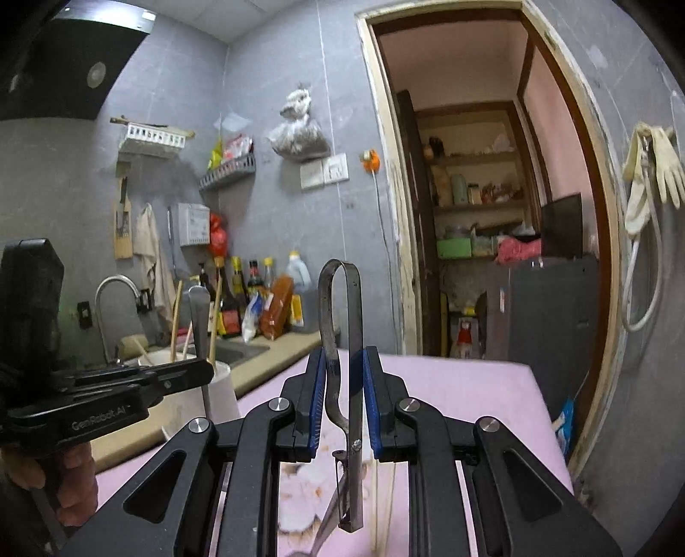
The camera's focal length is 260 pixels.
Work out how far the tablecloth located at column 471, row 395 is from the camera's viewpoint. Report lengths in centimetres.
Around 34.4 centimetres
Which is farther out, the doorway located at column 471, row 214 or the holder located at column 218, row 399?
The doorway
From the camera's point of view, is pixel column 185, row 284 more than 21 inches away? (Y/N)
Y
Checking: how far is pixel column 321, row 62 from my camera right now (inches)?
Around 28.7 inches
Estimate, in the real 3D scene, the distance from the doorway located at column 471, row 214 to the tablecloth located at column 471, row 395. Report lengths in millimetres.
Around 1730 millimetres
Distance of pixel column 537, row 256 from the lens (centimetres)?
Around 123.6 centimetres
